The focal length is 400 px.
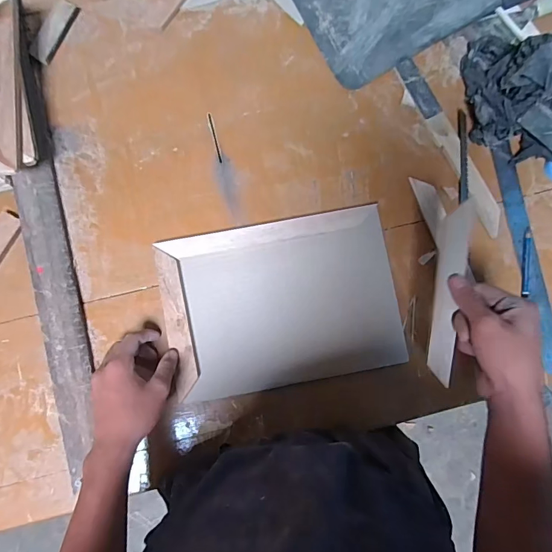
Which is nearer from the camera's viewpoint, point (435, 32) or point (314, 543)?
point (314, 543)

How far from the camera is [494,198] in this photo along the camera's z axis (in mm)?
541

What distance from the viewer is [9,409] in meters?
0.497

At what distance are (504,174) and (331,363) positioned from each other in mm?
342

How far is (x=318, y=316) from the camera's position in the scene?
525 mm

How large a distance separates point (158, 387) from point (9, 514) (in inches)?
10.46

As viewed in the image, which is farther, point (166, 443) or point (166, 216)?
point (166, 216)

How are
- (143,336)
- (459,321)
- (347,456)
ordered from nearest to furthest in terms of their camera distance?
(347,456) < (459,321) < (143,336)

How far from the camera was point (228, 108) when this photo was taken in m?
0.559

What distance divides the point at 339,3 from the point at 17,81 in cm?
41.6

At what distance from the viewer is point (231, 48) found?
1.868 ft

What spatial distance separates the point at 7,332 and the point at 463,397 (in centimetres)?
58.8

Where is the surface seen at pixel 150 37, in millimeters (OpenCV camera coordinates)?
(-168, -317, 566)

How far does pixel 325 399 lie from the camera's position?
512mm

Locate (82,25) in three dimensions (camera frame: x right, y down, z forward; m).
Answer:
(-0.257, -0.330, 0.563)

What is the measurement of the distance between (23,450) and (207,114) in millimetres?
491

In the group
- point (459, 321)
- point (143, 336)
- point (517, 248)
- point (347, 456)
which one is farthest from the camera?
point (517, 248)

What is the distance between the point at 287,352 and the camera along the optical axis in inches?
20.41

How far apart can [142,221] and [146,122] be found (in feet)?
0.435

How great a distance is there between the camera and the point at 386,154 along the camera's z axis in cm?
54.7

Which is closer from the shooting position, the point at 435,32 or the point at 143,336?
the point at 143,336

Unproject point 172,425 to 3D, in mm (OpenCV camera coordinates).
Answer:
(-128, 187, 490)

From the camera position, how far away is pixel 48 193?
526 mm
